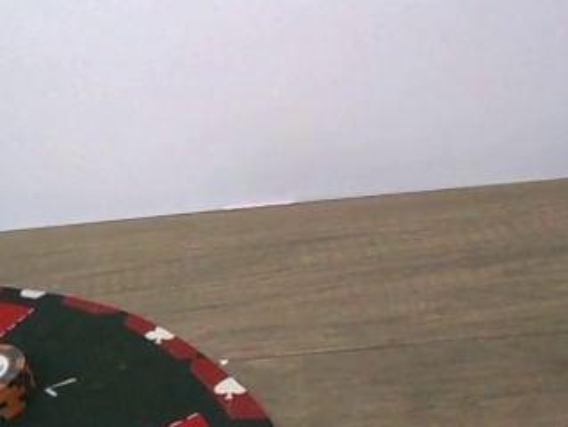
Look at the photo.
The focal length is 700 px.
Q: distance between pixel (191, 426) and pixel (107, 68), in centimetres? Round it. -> It's about 27 cm.
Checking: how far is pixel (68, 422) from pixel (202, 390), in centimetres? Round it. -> Somewhere around 6 cm.
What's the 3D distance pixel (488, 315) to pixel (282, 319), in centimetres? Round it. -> About 10 cm, straight-line.
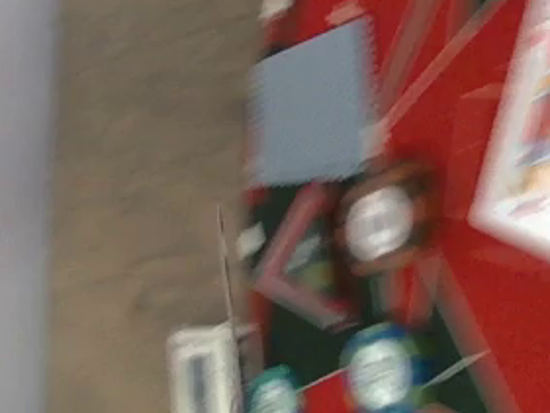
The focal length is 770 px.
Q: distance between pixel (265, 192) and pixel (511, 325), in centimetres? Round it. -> It's about 17 cm.
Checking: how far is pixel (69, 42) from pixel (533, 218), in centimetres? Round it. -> Somewhere around 52 cm.
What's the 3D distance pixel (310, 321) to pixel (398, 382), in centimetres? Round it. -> About 7 cm, straight-line.
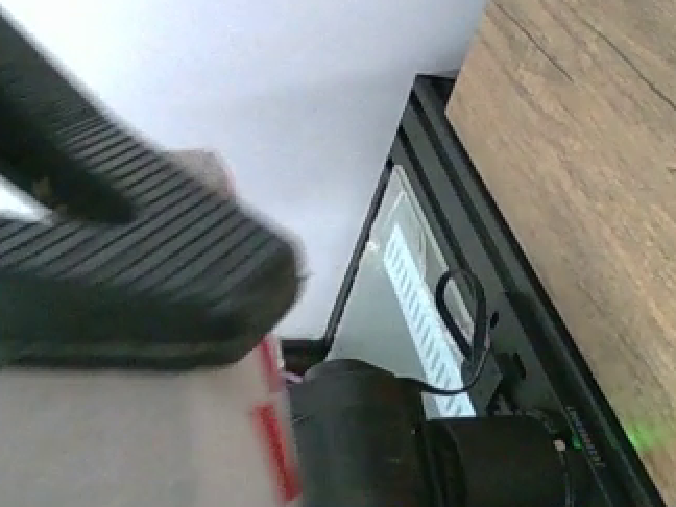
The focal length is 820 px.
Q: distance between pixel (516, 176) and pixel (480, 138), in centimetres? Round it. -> It's about 5 cm.
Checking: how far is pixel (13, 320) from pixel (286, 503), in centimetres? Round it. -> Somewhere around 3 cm.
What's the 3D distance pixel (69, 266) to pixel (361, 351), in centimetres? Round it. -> About 60 cm, straight-line.
